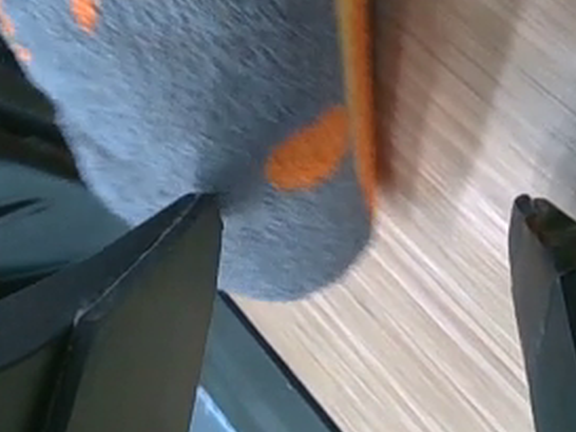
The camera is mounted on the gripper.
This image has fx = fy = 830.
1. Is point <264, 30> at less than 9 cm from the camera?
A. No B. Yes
A
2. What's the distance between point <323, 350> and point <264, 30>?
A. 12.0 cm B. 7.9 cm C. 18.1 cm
C
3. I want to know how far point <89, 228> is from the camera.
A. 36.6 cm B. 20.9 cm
B
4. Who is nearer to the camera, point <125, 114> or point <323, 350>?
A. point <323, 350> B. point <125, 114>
B
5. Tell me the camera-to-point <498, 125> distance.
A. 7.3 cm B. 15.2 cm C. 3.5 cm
B
